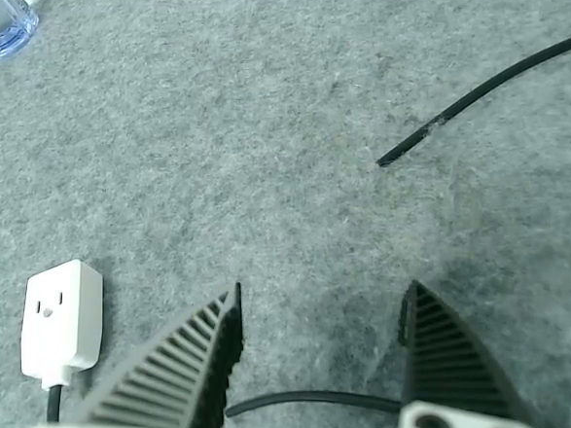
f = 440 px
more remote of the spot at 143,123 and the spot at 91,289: The spot at 143,123
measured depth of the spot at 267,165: 8.0 in
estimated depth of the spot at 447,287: 6.3 in
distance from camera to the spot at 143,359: 3.7 in
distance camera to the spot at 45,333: 6.9 in
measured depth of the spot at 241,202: 7.9 in
